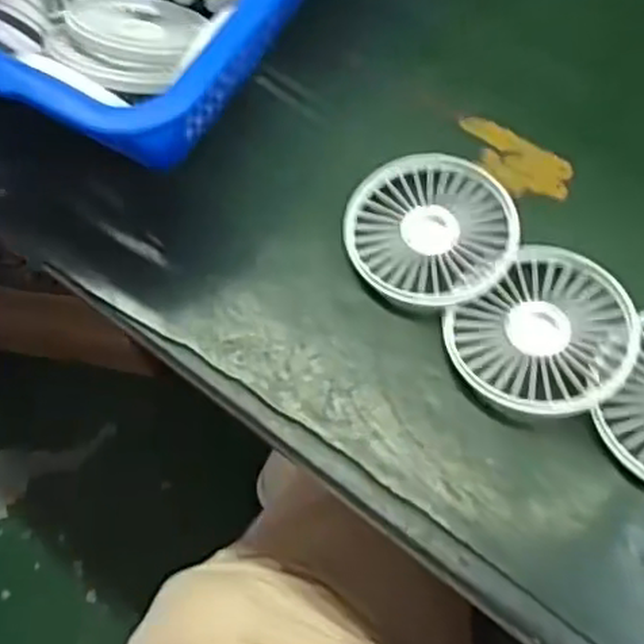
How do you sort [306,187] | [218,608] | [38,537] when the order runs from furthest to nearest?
[38,537] > [218,608] > [306,187]

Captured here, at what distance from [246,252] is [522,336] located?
156mm

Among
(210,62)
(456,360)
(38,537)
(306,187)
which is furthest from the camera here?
(38,537)

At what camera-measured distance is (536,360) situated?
391mm

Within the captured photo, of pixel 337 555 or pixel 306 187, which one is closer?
pixel 306 187

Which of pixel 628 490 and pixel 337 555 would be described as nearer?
pixel 628 490

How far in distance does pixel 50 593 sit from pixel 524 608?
0.838 meters

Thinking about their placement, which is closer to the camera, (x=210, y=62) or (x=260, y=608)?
(x=210, y=62)

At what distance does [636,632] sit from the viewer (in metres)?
0.369

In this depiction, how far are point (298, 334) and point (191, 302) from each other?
6.2cm

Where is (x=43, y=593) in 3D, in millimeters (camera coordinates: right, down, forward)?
(-373, 353, 1039)

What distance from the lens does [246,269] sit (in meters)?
0.434

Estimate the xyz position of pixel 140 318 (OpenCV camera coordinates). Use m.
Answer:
(-0.100, -0.003, 0.411)

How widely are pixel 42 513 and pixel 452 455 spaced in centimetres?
84.0

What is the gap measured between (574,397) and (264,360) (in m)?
0.152

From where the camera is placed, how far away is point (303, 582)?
534 millimetres

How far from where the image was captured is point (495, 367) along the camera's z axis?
0.392m

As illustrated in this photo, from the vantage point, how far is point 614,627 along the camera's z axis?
37.0 centimetres

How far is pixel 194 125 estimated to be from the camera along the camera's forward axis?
16.39 inches

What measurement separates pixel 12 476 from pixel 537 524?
2.927 ft

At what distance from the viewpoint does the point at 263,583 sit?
1.726 ft

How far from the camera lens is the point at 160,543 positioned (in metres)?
1.074

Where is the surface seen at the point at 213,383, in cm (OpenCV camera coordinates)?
(-5.8, 3.0, 40.0)
